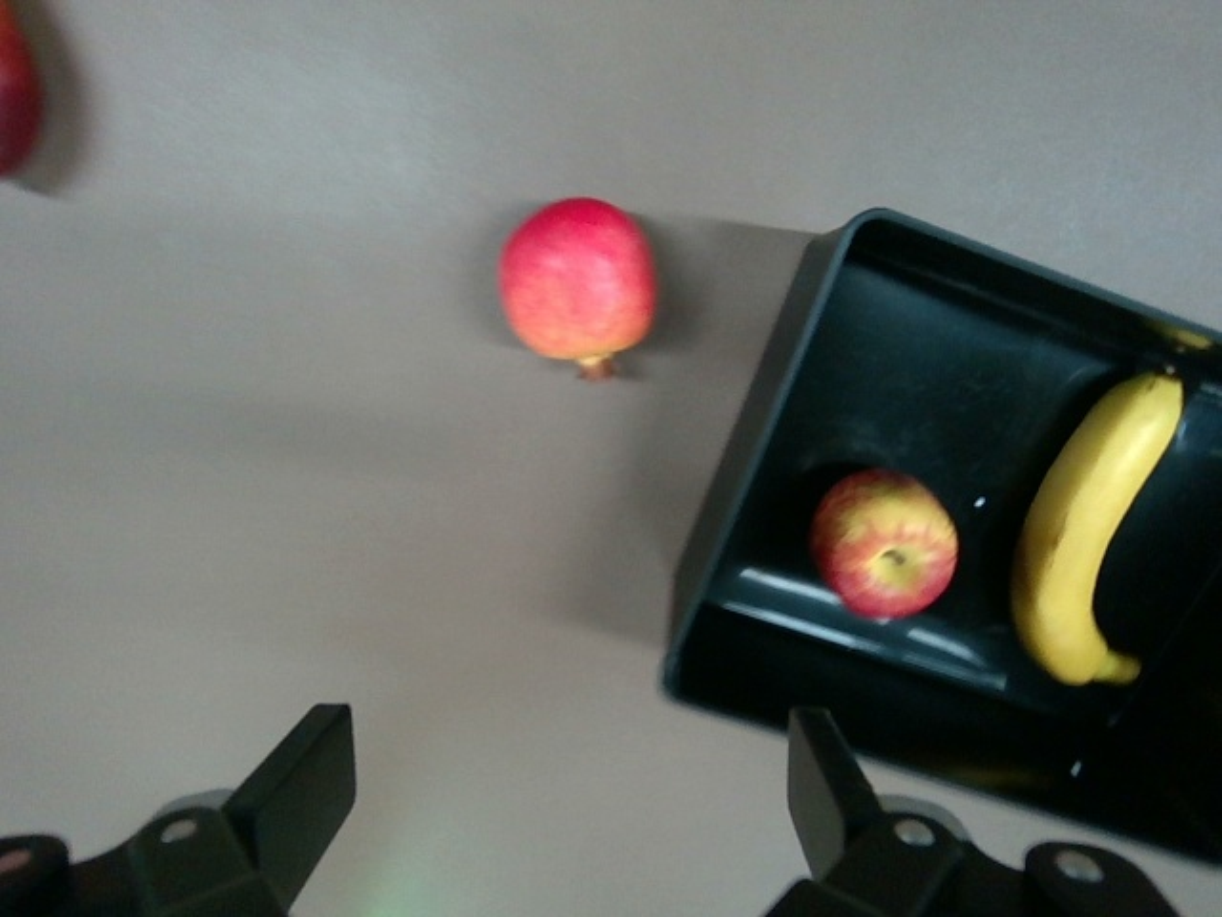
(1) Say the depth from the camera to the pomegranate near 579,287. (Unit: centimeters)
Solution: Roughly 33.1 cm.
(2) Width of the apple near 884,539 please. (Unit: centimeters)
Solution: About 7.0 cm, judging by the image.
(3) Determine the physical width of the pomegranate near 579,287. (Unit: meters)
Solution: I'd put it at 0.075 m.
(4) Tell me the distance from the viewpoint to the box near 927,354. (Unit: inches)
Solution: 15.9 in, roughly.
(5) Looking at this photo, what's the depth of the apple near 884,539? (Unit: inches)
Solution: 14.5 in or so.
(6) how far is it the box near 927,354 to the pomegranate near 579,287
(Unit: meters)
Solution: Estimated: 0.202 m.
